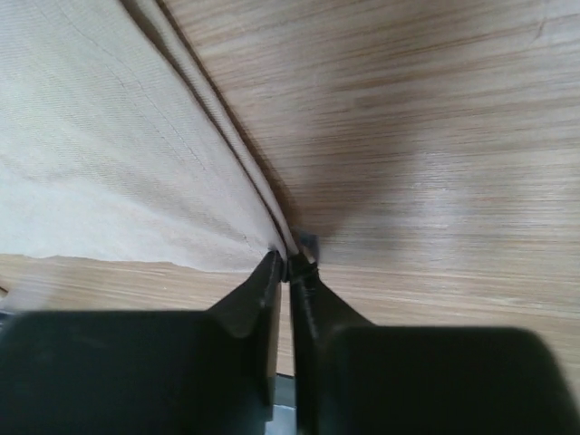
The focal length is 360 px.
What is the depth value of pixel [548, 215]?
around 9.3 cm
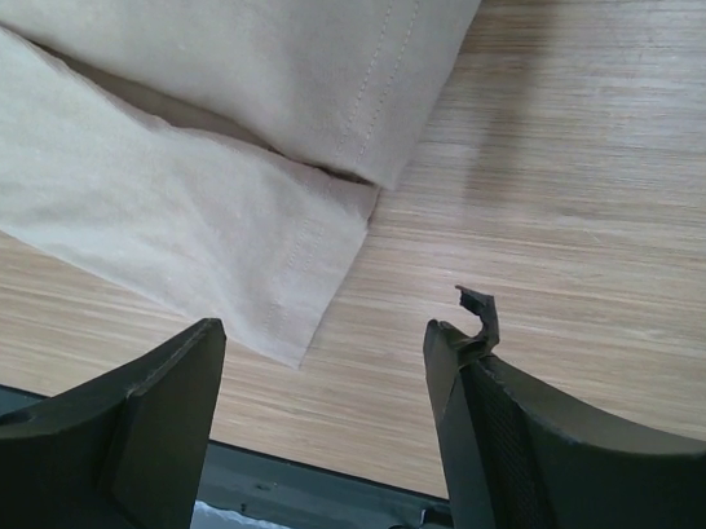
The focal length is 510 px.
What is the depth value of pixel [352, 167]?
around 17.2 cm
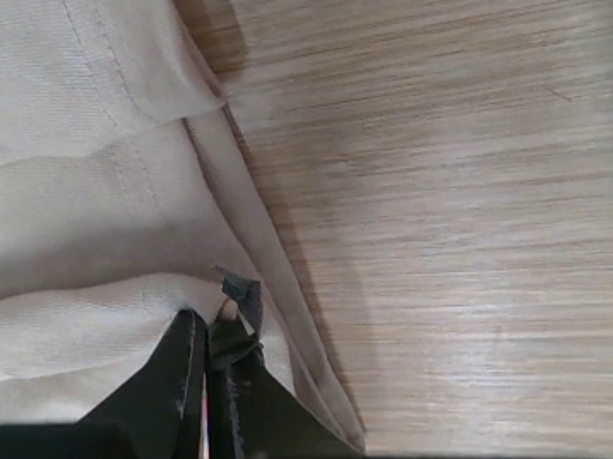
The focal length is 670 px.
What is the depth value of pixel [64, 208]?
around 16.2 cm
